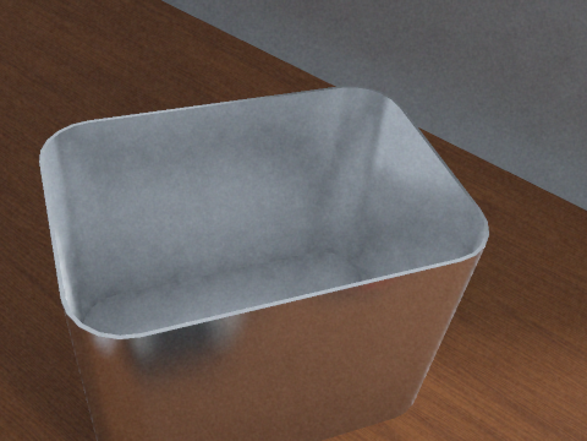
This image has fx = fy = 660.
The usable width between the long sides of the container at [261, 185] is 18.8 cm.
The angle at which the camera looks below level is 45 degrees.
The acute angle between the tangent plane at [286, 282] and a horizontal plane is 0 degrees.
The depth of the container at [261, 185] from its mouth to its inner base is 20.2 cm.
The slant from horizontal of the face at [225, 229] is 90 degrees.
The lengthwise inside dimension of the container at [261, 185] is 26.9 cm.
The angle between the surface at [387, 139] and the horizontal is 90 degrees.
